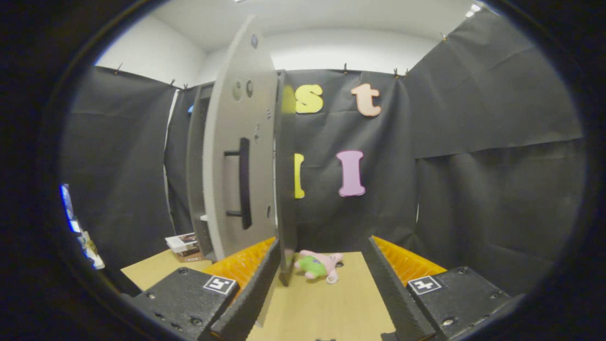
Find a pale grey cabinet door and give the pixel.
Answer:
(239, 152)

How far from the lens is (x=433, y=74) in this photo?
0.66 m

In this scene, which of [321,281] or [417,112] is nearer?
[321,281]

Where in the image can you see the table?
[322,312]

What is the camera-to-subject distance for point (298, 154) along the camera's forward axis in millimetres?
1080

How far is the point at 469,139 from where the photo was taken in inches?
20.14

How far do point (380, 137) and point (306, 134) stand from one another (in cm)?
45.4

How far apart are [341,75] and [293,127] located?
2.167 feet

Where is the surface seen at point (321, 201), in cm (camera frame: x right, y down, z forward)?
(10.5, 21.2, 104.4)

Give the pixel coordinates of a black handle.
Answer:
(244, 184)

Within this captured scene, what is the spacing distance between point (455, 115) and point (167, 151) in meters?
1.84

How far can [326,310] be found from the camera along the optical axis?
0.43 metres

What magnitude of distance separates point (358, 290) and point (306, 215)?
59.4 centimetres

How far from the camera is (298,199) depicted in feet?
3.47

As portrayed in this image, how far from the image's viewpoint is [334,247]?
3.401 feet

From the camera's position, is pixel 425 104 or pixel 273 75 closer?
pixel 273 75

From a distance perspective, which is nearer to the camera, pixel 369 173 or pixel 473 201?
pixel 473 201

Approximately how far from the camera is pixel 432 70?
26.00 inches

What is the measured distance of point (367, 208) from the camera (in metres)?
1.02

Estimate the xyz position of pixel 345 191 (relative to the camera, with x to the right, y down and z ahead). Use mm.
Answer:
(247, 144, 1029)
